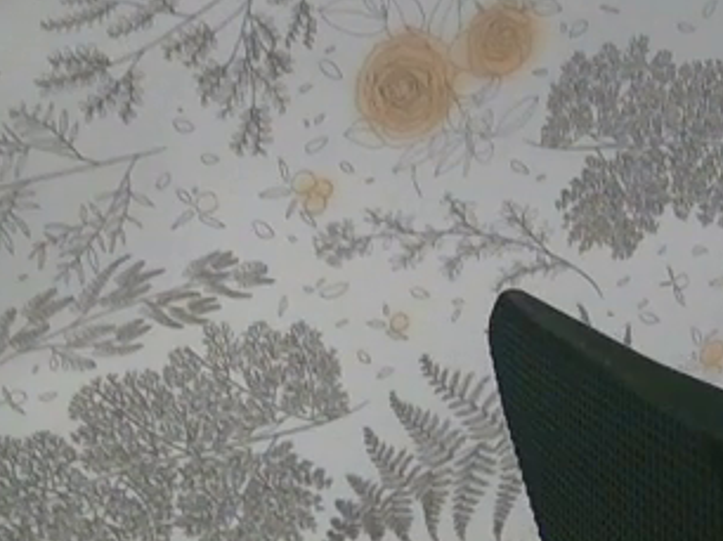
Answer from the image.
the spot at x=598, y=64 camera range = 37.1 centimeters.
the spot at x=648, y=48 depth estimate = 37.7 centimeters.
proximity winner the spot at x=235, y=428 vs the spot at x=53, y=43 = The spot at x=53, y=43.
